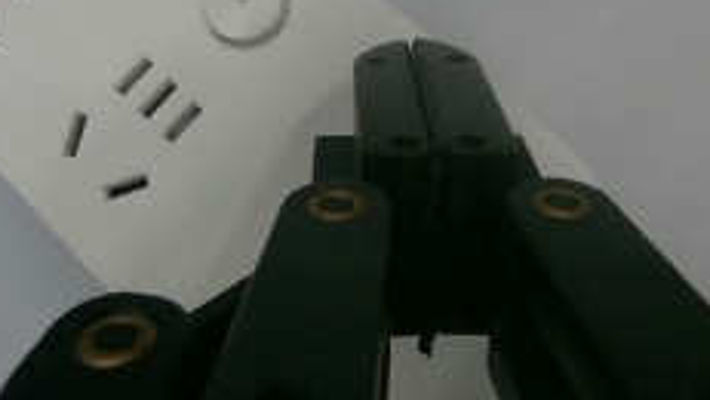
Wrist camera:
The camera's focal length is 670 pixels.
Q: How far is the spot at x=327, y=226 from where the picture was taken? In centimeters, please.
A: 7.3 cm.
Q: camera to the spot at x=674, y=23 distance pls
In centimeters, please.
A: 13.6 cm.
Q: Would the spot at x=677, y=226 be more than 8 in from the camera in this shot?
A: No.
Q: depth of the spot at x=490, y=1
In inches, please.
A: 5.6 in.
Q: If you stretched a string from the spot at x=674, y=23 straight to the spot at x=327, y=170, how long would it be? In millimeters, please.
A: 90 mm.
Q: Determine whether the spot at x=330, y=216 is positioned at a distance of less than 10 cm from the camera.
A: Yes.
